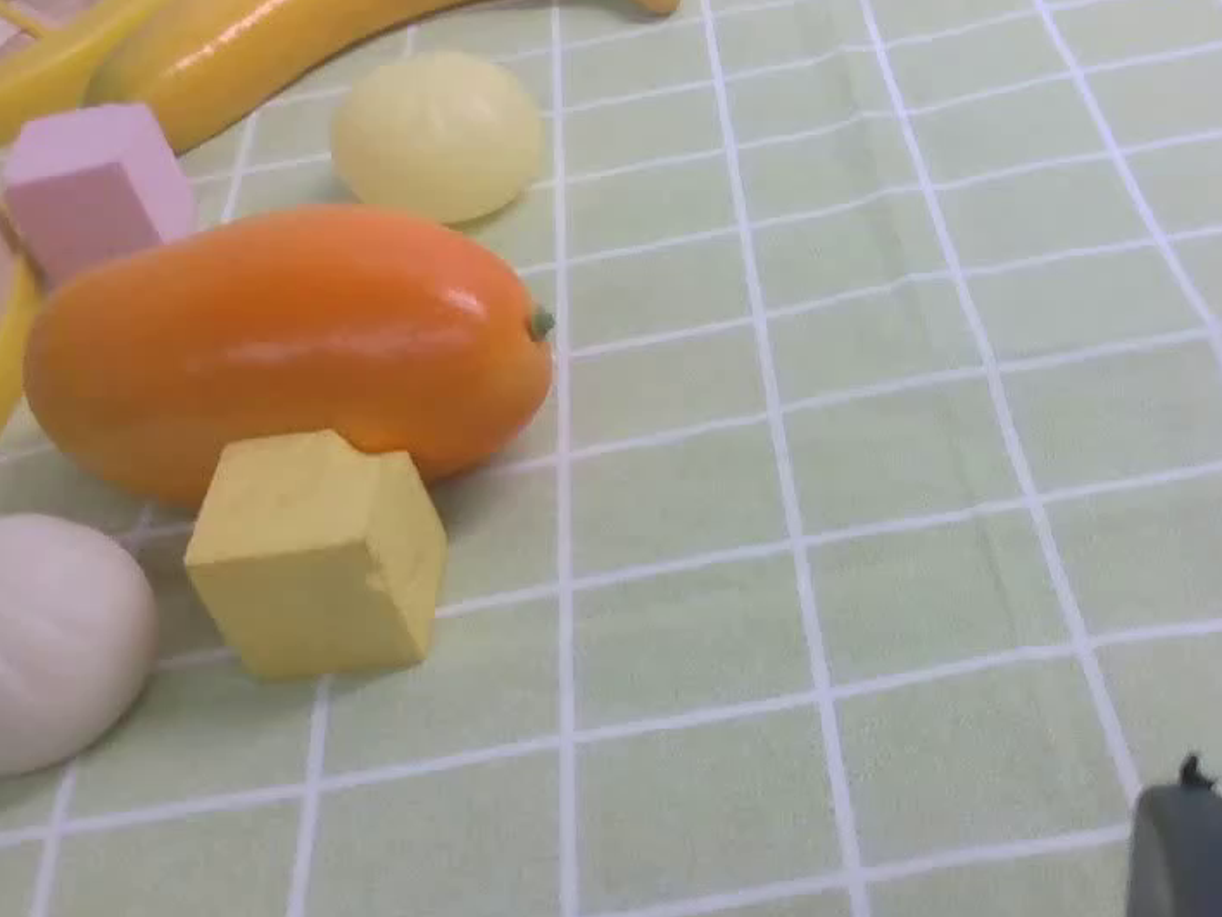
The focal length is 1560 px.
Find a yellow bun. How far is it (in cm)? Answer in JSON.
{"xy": [440, 137], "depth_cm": 42.4}
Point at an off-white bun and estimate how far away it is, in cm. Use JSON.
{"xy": [14, 643], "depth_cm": 29.7}
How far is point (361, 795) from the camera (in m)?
0.297
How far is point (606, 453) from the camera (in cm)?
35.6
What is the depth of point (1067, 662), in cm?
29.2
